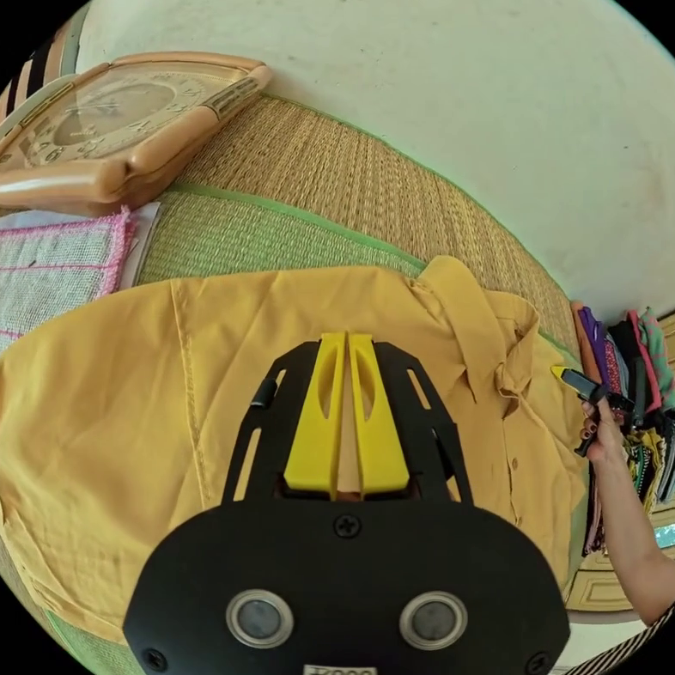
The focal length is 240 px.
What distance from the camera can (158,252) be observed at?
164 mm

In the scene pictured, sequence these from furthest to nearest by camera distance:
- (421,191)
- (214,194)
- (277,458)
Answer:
(421,191)
(214,194)
(277,458)

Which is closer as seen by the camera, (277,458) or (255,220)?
(277,458)

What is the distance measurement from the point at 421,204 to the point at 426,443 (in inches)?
14.97

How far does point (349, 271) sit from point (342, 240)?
47mm

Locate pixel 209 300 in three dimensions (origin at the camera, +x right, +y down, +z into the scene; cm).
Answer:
(-9.4, -2.8, 16.4)

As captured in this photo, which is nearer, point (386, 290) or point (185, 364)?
point (185, 364)

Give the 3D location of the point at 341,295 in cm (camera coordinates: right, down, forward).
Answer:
(0.3, -3.7, 21.1)

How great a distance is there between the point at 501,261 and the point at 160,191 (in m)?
0.557

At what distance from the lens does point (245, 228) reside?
0.664 feet

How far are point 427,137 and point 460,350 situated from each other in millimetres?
411

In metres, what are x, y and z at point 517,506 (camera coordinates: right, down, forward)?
(0.240, 0.225, 0.219)

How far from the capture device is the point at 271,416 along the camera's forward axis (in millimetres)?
80

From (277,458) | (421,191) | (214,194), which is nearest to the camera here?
(277,458)

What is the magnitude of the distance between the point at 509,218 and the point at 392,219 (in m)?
0.423

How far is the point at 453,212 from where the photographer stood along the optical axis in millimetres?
380

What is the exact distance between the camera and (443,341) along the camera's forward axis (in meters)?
0.223

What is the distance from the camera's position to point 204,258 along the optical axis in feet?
0.591

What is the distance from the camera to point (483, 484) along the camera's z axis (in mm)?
216

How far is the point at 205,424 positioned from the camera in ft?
0.461

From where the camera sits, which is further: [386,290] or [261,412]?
[386,290]

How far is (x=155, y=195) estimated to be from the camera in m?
0.168

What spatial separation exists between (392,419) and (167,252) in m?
0.210
